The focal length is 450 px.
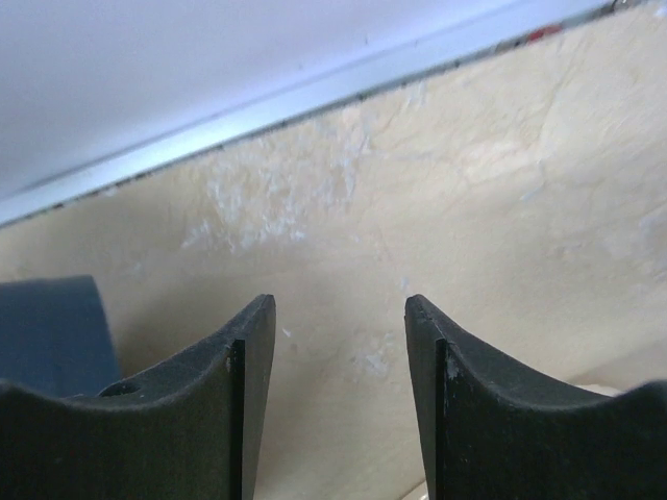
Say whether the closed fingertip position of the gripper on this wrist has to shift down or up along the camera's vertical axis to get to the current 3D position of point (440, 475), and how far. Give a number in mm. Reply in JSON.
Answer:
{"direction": "down", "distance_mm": 33}

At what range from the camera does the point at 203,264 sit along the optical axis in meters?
0.34

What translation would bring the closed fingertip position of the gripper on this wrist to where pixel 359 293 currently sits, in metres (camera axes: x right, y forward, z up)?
(0.015, 0.158, -0.012)

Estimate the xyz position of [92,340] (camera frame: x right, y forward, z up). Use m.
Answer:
(-0.106, 0.198, -0.040)

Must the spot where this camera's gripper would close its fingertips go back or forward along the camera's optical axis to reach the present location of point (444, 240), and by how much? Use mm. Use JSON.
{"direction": "forward", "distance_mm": 146}

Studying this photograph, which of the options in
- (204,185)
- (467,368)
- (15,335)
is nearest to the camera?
(467,368)

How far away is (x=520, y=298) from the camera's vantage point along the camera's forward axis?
28.1 centimetres

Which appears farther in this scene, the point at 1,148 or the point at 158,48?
the point at 1,148

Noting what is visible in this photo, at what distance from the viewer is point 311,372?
313mm

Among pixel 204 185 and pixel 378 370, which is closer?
pixel 378 370

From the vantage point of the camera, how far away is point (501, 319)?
28.3 cm

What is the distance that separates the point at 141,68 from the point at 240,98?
8.1 cm

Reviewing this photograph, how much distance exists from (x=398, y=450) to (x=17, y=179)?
14.60 inches

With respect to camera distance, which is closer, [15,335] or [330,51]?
[15,335]

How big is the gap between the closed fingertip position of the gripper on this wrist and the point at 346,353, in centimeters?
16.7

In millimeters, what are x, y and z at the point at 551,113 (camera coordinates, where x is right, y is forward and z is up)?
(139, 282, 87)

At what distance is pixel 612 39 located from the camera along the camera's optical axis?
0.904ft

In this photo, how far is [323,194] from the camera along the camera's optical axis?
31.9 cm

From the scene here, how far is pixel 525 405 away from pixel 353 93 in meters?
0.30

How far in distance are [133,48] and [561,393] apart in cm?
27.2

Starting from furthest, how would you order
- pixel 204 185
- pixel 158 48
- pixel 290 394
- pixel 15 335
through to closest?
pixel 204 185 → pixel 290 394 → pixel 158 48 → pixel 15 335

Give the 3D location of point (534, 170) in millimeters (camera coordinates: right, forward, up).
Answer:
(128, 283, 51)

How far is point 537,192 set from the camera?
0.28 meters

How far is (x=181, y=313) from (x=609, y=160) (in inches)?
12.24

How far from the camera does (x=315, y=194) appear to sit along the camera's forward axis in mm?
320

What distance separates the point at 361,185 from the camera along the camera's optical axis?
0.31 m

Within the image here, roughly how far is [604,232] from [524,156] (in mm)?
68
